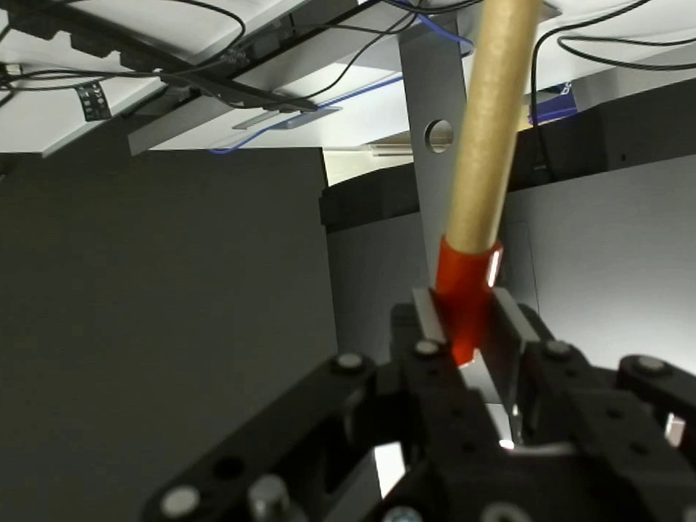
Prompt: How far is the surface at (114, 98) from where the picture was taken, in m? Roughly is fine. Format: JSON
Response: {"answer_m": 0.66}

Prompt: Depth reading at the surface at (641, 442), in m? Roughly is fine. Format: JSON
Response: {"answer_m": 0.09}

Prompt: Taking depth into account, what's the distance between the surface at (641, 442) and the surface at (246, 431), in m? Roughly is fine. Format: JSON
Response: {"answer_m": 0.07}

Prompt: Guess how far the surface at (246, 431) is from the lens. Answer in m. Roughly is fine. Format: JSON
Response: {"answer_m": 0.10}

